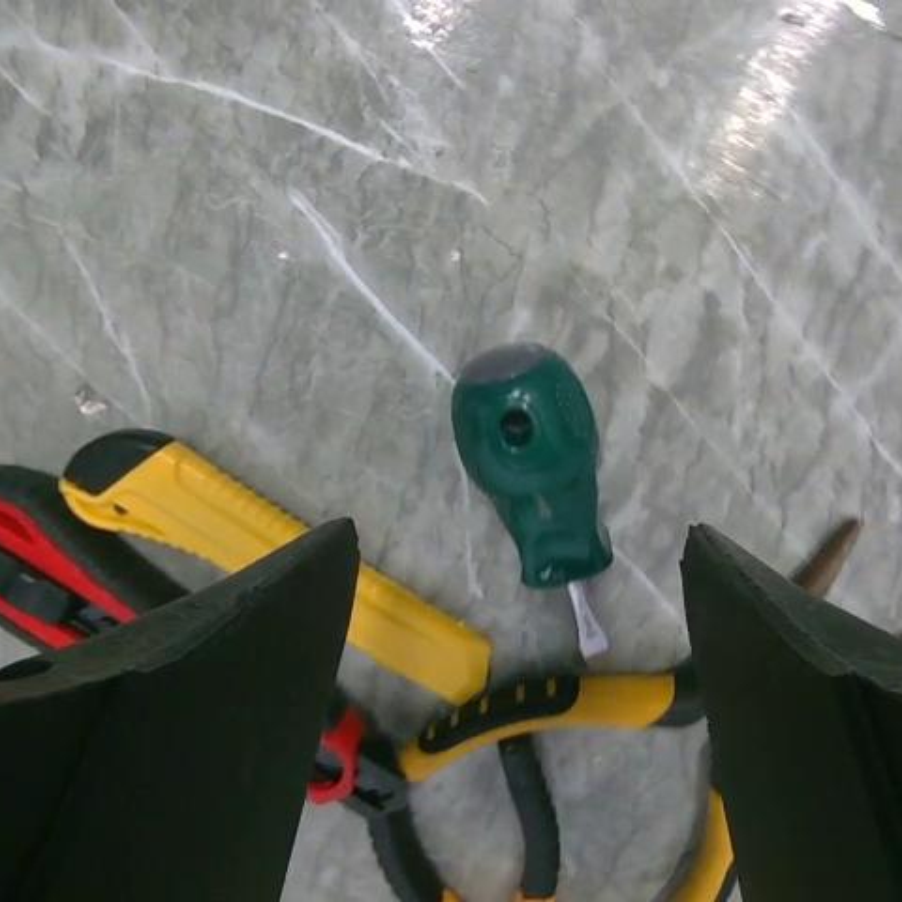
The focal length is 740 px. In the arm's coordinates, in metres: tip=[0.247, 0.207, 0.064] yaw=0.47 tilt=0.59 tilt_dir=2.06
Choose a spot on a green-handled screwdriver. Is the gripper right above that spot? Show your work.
Green-handled screwdriver: pixel (523, 423)
Where the gripper would land: (520, 497)
Offset right in the image ≈ 0.001 m
Offset up in the image ≈ 0.018 m
Image right, in the arm's axes = (cos(yaw), sin(yaw)) = (cos(0.47), sin(0.47)) = (0.892, 0.453)
Image up, in the arm's axes = (-sin(yaw), cos(yaw)) = (-0.453, 0.892)
Move = offset right × image right + offset up × image up = 0.001 × (0.892, 0.453) + 0.018 × (-0.453, 0.892) = (-0.007, 0.017) m
Goal = tip + move = (0.247, 0.207) + (-0.007, 0.017) = (0.240, 0.224) m
Length of the move = √((-0.007)² + 0.017²) = 0.018 m
Lined up (within 0.02 m)? 0.018 < 0.02, so yes
